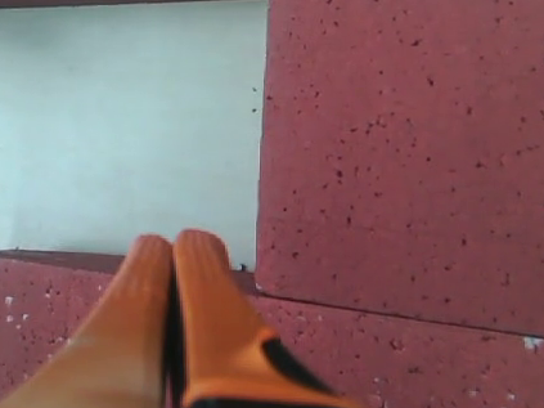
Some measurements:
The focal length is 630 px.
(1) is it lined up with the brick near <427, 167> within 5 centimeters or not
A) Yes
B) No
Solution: B)
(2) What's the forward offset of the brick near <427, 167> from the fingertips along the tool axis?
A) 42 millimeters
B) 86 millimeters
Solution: B)
